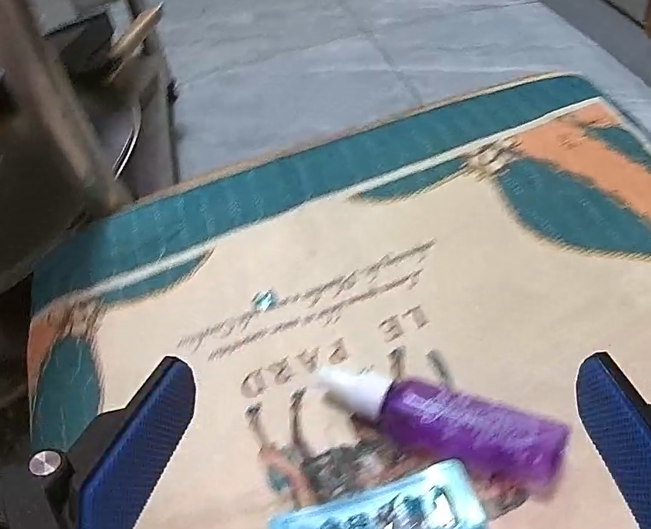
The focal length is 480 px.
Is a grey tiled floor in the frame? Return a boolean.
True
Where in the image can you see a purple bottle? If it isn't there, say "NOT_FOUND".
x=465, y=420
